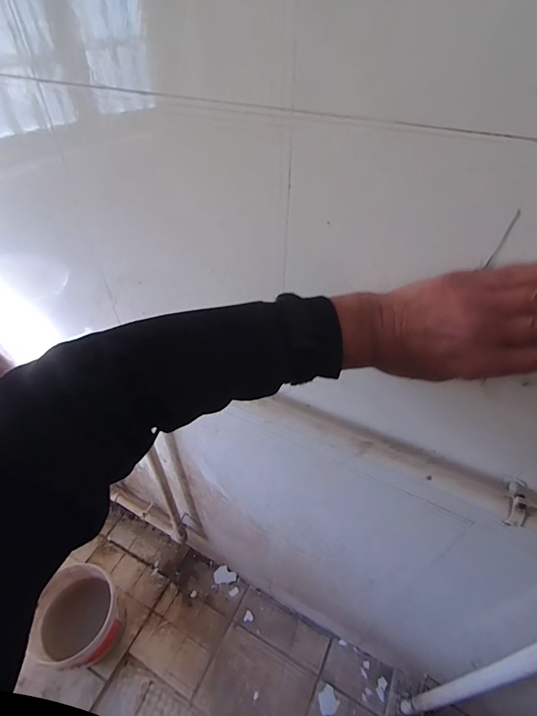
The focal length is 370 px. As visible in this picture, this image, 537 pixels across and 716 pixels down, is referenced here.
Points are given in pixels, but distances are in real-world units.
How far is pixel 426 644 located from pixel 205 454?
27.30 inches

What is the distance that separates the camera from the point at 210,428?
69.8 centimetres

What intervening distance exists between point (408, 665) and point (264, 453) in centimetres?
92.8

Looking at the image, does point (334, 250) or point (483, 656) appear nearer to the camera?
point (334, 250)

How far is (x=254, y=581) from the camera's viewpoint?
1.301 metres

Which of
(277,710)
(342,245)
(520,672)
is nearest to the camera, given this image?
(342,245)

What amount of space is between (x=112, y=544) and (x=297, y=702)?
0.815 m

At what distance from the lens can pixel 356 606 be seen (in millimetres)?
954

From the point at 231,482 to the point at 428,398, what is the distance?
0.498 meters

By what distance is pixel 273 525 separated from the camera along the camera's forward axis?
873 millimetres

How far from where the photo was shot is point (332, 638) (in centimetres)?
121.0

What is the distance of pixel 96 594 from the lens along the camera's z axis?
1119 mm

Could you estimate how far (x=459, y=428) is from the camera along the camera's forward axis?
47.5 cm

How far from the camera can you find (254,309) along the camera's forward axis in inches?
12.48

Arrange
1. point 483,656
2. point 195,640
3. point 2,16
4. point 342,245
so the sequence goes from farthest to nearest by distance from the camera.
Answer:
point 195,640
point 483,656
point 2,16
point 342,245

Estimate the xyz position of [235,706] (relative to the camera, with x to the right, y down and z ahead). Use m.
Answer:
(-0.096, 1.025, 1.092)

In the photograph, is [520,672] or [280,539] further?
[280,539]

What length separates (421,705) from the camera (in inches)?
37.08

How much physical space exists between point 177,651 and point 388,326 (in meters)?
1.354

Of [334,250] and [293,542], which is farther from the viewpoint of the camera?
[293,542]

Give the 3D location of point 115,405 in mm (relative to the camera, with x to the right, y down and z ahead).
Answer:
(-118, 36, 285)

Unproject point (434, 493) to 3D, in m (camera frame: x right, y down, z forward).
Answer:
(0.231, 0.189, 0.518)

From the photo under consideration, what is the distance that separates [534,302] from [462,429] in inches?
9.92
